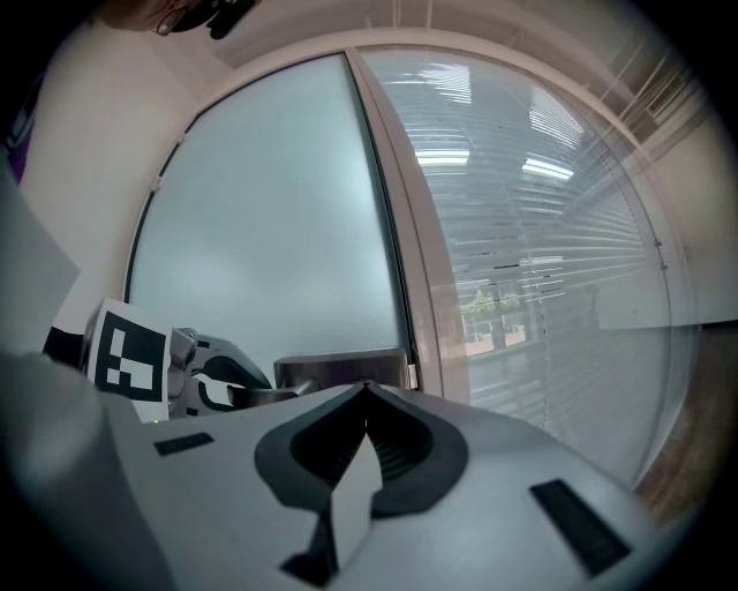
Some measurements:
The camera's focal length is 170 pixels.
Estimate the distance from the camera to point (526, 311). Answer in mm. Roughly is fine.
212
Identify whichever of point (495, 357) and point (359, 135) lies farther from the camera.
point (359, 135)
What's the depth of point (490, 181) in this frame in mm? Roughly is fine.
238
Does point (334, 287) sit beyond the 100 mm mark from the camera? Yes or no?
yes
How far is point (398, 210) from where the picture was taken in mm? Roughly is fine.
220
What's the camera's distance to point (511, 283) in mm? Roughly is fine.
217
